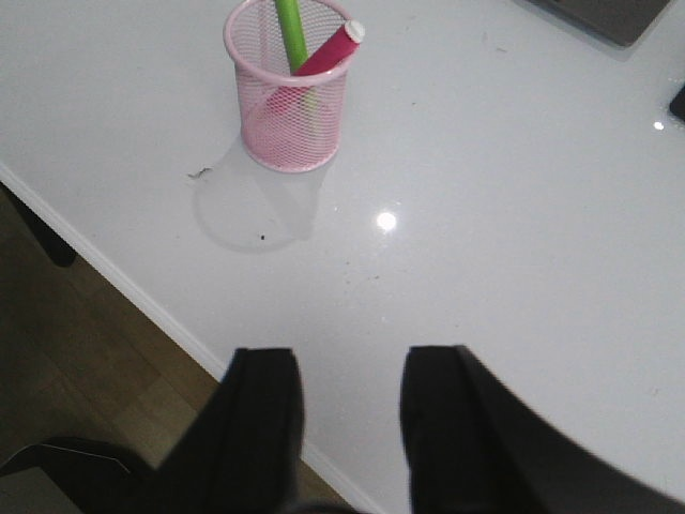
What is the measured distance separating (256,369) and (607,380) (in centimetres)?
32.5

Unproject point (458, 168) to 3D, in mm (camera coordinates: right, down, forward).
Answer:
(98, -62, 433)

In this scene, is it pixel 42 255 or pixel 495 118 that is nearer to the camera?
pixel 495 118

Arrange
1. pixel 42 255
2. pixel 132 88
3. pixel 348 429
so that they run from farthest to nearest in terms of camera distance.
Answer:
1. pixel 42 255
2. pixel 132 88
3. pixel 348 429

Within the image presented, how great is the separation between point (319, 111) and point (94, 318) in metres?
0.999

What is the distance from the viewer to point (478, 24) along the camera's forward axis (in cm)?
52.2

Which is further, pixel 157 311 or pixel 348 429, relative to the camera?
pixel 157 311

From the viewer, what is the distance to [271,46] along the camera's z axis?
0.391 meters

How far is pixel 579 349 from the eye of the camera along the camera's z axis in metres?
0.365

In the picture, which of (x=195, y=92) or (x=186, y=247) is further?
(x=195, y=92)

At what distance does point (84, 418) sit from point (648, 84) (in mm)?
1111

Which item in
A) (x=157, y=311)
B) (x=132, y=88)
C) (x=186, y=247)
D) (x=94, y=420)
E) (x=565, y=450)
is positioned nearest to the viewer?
(x=565, y=450)

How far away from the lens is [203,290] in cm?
36.3

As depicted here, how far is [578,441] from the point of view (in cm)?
33.5

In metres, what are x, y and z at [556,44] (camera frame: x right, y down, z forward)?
(0.211, -0.194, 0.517)

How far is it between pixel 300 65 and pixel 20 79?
0.243m

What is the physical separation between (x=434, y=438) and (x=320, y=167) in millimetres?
348

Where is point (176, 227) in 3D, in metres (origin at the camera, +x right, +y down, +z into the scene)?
(-0.119, -0.012, 0.385)

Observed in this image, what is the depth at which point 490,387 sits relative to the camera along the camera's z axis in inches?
3.76

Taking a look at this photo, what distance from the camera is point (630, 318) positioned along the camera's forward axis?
0.380 m

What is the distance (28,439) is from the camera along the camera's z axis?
3.437 feet

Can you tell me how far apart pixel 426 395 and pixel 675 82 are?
53.9 centimetres

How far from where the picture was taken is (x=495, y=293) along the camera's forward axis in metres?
0.380
